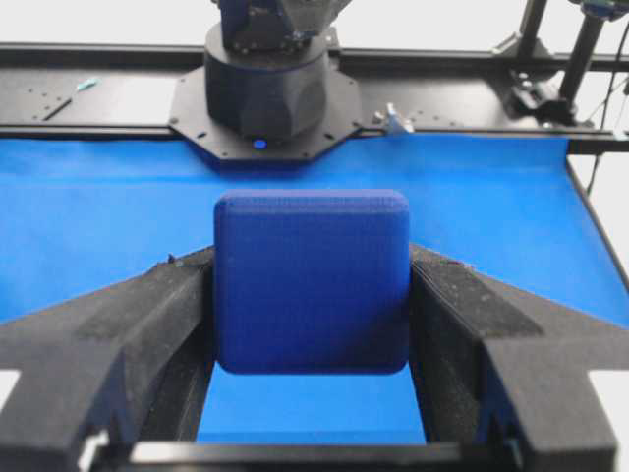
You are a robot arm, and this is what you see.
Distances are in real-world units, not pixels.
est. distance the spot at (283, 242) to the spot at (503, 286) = 4.6 cm
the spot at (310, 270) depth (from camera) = 13.5 cm
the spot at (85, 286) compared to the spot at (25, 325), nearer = The spot at (25, 325)
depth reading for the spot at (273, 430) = 43.3 cm
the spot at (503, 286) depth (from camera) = 12.1 cm
